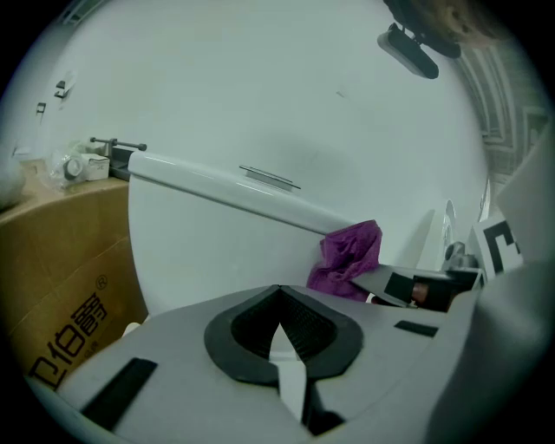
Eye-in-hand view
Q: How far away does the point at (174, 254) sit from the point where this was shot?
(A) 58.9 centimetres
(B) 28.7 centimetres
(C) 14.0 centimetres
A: C
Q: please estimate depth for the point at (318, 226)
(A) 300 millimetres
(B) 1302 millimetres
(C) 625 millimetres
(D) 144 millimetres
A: D
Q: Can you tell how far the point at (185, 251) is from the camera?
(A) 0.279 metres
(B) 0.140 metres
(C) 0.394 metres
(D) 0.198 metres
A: B
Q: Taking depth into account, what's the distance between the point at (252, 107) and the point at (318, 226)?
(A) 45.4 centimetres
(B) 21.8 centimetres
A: B
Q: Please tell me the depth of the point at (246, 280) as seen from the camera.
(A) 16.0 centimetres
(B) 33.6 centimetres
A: A
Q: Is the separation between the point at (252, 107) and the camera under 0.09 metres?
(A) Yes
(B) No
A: B
